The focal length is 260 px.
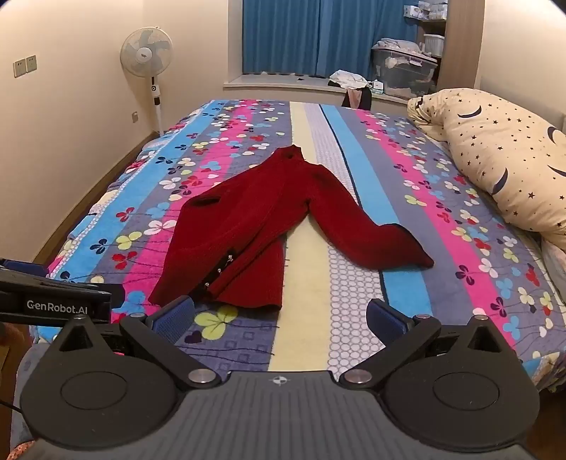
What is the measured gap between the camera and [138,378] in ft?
0.16

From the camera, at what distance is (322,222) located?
1.993 feet

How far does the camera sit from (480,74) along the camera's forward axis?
154.3cm

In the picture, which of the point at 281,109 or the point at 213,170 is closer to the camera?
the point at 213,170

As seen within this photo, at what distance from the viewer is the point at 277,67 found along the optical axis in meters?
2.36

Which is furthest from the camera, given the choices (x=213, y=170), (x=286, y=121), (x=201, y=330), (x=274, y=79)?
(x=274, y=79)

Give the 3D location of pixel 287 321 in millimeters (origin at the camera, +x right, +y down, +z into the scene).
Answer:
(10, 144, 437)

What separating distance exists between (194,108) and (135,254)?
6.533ft

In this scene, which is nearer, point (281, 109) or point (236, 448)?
point (236, 448)

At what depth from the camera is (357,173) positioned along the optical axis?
87.2cm

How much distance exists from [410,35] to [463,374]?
10.384ft

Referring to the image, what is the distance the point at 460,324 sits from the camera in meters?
0.43

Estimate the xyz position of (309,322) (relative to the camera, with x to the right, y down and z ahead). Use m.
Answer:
(0.049, 0.148, 0.436)

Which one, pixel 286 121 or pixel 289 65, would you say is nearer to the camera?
pixel 286 121

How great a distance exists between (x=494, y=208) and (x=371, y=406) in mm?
1126

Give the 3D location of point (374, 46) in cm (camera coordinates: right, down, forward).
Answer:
(92.3, -187.7, 200.9)

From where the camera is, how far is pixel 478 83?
161.1cm

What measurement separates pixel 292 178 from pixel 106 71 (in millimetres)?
1769

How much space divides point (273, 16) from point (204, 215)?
254.0 centimetres

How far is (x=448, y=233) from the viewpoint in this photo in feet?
2.15

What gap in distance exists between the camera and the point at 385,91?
78.89 inches

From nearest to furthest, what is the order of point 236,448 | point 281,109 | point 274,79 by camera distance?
1. point 236,448
2. point 281,109
3. point 274,79

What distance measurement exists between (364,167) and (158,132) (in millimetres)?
2012
